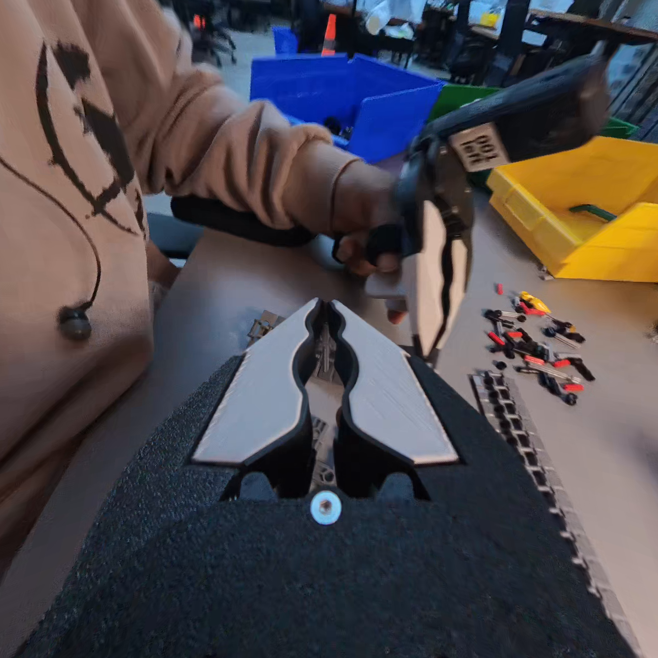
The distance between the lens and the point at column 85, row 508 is 14.9cm.
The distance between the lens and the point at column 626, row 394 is 24.3cm.
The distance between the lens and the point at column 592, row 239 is 28.9cm.
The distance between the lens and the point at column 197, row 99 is 25.5cm.
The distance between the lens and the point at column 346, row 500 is 5.3cm.
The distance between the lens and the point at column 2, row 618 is 12.2cm.
